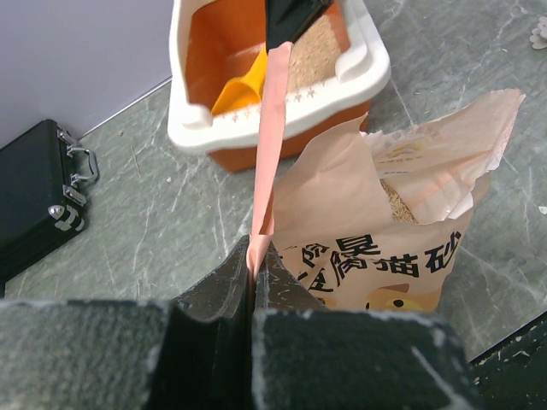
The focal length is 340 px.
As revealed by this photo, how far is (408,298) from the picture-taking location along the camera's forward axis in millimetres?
240

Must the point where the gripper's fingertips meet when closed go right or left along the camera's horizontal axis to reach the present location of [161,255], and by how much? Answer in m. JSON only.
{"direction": "left", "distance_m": 0.153}

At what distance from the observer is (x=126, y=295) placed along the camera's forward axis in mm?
461

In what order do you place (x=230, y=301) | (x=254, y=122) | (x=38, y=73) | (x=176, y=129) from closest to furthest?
1. (x=230, y=301)
2. (x=254, y=122)
3. (x=176, y=129)
4. (x=38, y=73)

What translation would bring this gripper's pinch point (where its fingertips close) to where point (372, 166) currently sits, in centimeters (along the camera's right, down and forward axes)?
(5.0, -3.5, -0.3)

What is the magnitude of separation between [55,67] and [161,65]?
0.202 meters

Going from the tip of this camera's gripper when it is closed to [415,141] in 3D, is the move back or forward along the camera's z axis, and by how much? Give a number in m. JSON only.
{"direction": "forward", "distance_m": 0.053}

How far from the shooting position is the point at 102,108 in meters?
0.737

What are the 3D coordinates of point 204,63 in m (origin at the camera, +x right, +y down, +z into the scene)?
(-0.106, -0.225, 0.523)

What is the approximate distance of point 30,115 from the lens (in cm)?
68.0

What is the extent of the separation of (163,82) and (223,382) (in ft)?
2.527

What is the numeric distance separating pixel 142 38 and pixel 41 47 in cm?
18.1

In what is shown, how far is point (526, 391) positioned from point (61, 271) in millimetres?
603

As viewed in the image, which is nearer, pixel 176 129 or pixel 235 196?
pixel 176 129

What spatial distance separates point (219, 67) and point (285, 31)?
0.809 ft

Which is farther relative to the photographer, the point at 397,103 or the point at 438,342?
the point at 397,103

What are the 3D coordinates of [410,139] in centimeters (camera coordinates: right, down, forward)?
(8.4, -4.1, 20.2)

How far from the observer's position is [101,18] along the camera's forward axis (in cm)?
62.3

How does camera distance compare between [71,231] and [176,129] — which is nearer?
[176,129]

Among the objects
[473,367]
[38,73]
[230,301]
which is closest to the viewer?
[230,301]

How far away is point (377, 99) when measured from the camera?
50.1 cm

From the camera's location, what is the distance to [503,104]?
7.36 inches

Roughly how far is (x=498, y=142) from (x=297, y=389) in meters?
0.212

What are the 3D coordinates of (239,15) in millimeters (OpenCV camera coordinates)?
(-55, -322, 557)

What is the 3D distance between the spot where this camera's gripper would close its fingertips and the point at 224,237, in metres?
0.316

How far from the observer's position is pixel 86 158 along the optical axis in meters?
0.662

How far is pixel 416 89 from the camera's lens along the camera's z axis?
486 millimetres
